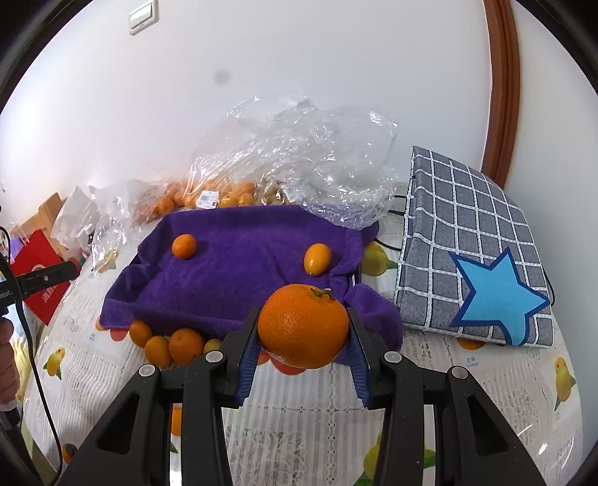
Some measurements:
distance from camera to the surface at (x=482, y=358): 17 cm
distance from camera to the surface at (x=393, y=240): 32 cm
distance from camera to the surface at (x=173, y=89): 36 cm
